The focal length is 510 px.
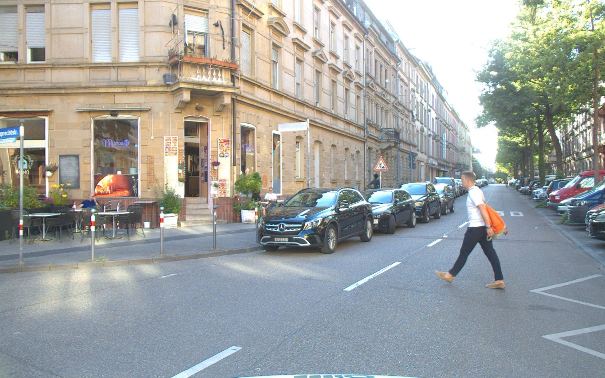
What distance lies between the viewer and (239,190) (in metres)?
19.0

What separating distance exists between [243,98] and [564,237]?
40.2 ft

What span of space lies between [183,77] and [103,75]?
3.16 metres

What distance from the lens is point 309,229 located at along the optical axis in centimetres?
1172

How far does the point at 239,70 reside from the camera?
18.3 metres

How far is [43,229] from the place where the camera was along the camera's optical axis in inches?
564

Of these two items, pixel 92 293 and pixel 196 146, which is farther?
pixel 196 146

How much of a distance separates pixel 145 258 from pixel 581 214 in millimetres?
14027

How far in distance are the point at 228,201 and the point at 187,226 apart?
6.41ft

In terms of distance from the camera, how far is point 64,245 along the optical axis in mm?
13423

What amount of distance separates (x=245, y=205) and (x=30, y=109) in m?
8.36

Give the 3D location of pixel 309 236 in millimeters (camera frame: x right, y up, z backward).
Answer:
(38, -1085, -11522)

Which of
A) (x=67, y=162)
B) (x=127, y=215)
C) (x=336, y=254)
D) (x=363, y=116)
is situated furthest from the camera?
(x=363, y=116)

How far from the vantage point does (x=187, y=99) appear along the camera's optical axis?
17416 mm

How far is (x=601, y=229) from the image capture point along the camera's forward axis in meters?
12.5

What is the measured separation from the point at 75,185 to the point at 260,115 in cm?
782

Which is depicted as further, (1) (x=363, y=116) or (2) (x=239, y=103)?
(1) (x=363, y=116)

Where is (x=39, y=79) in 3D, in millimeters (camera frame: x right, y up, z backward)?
(-9644, 3639, -18290)

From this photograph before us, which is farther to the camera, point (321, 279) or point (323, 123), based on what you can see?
point (323, 123)

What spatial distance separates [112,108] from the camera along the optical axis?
711 inches

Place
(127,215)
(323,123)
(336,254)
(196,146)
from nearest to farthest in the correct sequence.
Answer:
(336,254)
(127,215)
(196,146)
(323,123)

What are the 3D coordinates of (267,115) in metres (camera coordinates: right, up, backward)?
(-1.77, 2.97, -22.50)

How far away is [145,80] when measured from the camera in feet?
59.0
